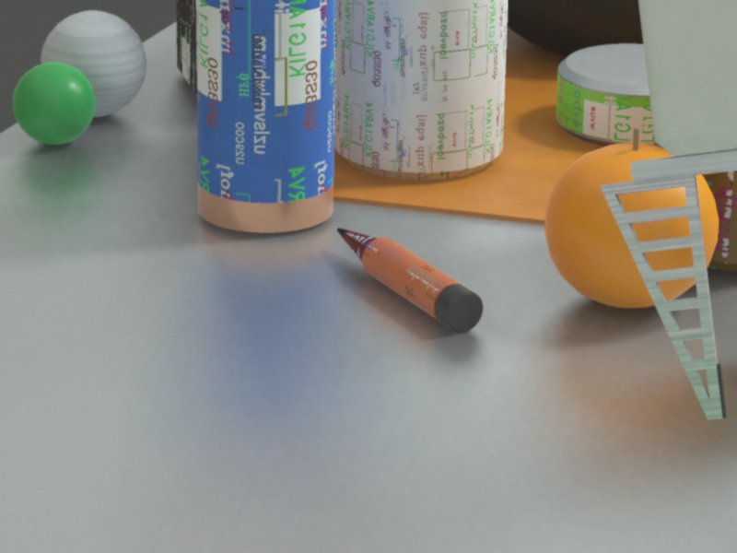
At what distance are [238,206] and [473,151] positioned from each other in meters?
0.140

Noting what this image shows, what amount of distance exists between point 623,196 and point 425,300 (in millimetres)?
98

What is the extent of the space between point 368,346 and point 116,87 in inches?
12.77

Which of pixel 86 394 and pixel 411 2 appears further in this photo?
pixel 411 2

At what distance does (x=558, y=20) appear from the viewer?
152.4cm

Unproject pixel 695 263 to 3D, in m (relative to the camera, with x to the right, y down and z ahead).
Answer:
(0.103, -0.004, 0.856)

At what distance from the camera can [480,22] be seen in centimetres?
134.0

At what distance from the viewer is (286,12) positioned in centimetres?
125.3

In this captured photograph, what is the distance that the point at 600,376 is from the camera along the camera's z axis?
1142mm

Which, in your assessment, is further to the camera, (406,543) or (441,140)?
(441,140)

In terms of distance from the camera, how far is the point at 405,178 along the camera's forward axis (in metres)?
1.364

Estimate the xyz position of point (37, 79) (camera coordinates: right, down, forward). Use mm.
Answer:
(-171, -101, 1394)

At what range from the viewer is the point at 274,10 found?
1.251 metres

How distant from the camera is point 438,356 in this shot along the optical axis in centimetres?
115.9

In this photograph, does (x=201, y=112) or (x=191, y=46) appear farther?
(x=191, y=46)

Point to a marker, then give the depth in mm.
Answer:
(416,280), 1200 mm

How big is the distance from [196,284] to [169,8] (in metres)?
3.264

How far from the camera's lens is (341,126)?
137.6cm
